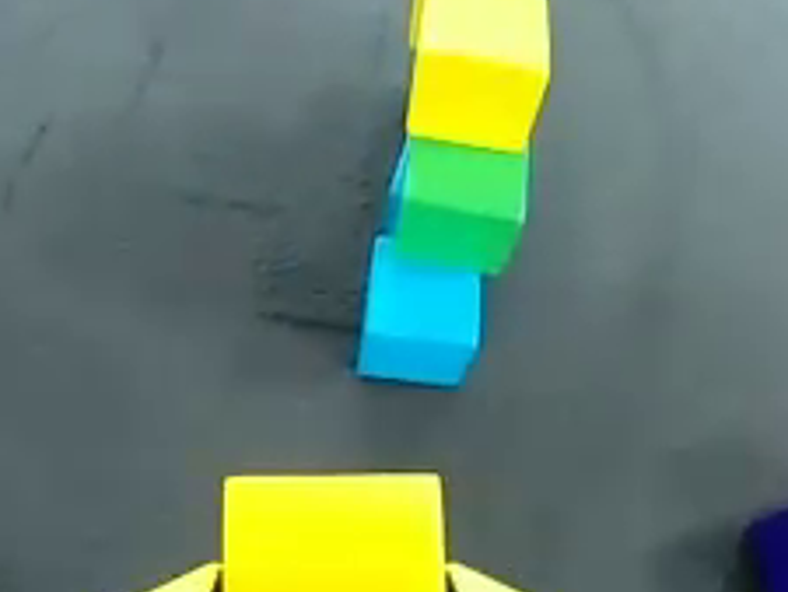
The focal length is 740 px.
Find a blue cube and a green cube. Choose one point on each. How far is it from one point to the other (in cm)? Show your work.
Blue cube: at (425, 313), depth ≈ 19.3 cm
Green cube: at (457, 194), depth ≈ 17.6 cm
Difference in the image plane ≈ 3.0 cm
Depth difference = 19.3 − 17.6 = 1.7 cm
Total distance = √(difference in the image plane² + depth difference²) = √(3.0² + 1.7²) = 3.4 cm
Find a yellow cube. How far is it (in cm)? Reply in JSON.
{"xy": [334, 562], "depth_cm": 9.9}
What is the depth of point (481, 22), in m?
0.16
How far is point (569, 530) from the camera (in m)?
0.20
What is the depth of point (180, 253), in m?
0.23
